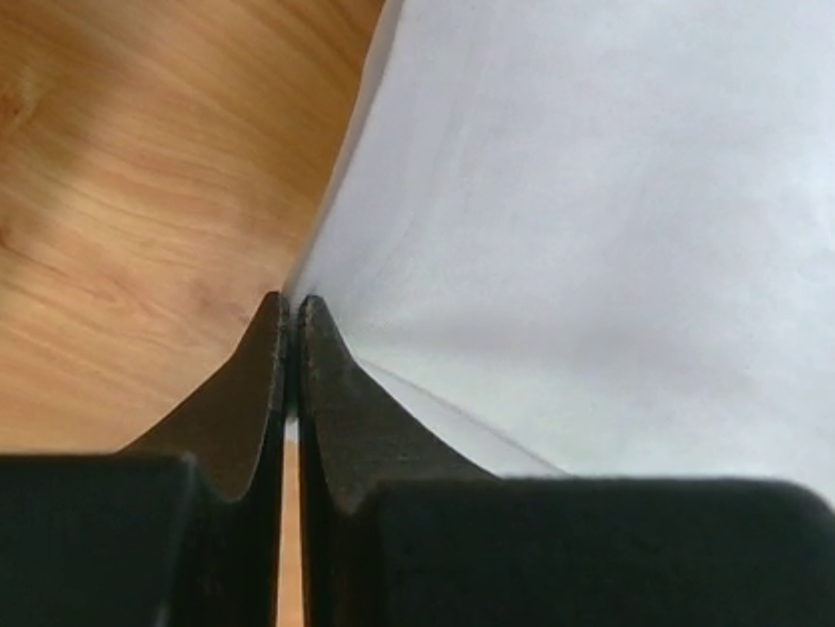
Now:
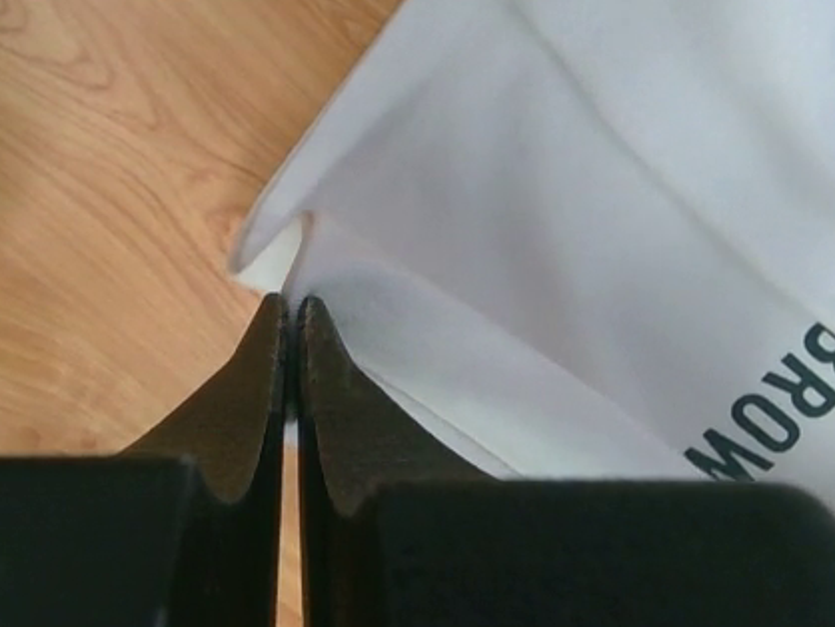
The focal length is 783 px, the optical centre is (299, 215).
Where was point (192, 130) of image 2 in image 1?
out of view
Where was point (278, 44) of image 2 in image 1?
out of view
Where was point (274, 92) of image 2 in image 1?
out of view
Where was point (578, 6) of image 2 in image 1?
out of view
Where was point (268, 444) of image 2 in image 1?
on the gripper
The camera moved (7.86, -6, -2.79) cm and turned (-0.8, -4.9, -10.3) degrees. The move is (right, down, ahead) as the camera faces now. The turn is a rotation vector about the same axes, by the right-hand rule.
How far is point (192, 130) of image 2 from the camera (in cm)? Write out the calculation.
In image 1: out of view, so can't triangulate
Estimated depth ≈ 23.6 cm
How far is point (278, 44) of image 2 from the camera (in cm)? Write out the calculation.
In image 1: out of view, so can't triangulate
Estimated depth ≈ 22.9 cm
